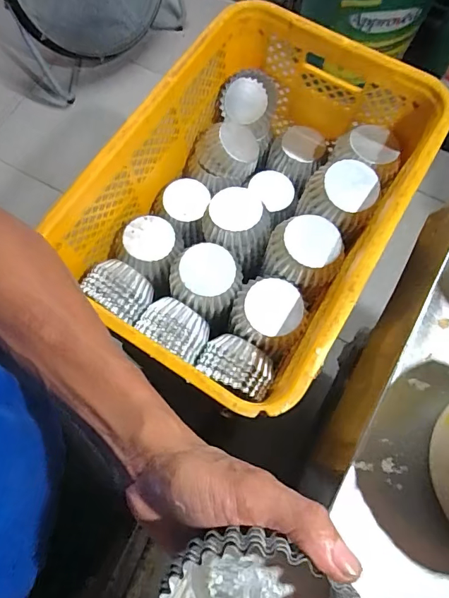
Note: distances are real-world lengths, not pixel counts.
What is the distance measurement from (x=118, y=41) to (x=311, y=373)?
1.611m

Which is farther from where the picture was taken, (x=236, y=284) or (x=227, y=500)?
(x=236, y=284)

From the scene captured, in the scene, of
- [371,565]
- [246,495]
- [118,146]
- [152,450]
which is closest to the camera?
[246,495]

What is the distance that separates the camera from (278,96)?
0.749 m

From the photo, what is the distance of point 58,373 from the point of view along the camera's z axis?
285mm

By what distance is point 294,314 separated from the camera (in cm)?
56.2

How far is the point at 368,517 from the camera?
1.429 feet

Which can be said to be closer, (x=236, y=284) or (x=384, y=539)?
(x=384, y=539)

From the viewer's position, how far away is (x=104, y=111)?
1545 millimetres

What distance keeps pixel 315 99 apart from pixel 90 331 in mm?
611

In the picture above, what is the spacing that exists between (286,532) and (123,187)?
49.3cm

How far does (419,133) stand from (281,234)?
0.879 ft

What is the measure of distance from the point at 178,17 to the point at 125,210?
148.4cm

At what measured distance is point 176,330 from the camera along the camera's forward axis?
22.37 inches

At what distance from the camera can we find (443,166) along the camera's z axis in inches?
57.80

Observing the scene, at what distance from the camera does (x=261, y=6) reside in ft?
2.038

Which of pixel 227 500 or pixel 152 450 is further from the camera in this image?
pixel 152 450

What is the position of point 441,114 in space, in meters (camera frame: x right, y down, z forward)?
(0.297, -0.254, 0.591)

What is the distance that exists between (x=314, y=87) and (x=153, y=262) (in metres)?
0.397

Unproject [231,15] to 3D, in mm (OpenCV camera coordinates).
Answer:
(11, -426, 626)

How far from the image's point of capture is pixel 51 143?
64.99 inches

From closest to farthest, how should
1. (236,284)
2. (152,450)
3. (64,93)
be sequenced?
1. (152,450)
2. (236,284)
3. (64,93)

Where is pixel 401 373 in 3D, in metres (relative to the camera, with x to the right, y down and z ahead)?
(0.192, 0.079, 0.484)
